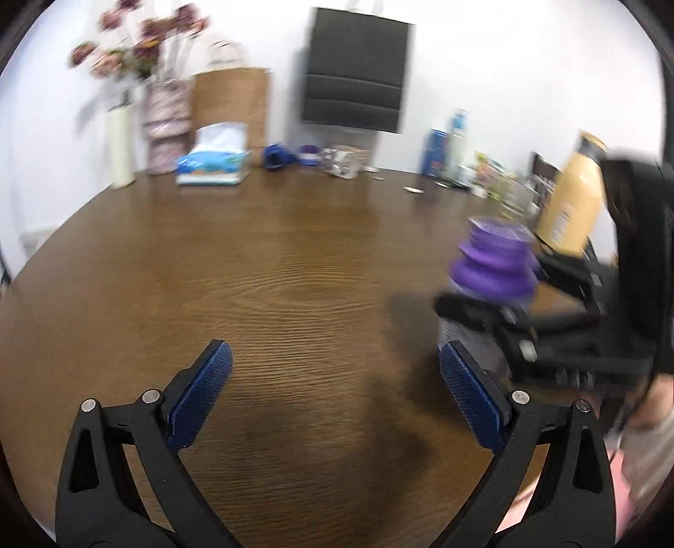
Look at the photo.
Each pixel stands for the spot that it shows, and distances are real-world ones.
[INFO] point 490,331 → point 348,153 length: 59.1cm.
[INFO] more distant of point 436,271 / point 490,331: Point 436,271.
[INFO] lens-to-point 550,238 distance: 45.3cm.
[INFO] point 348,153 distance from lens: 60.7cm.
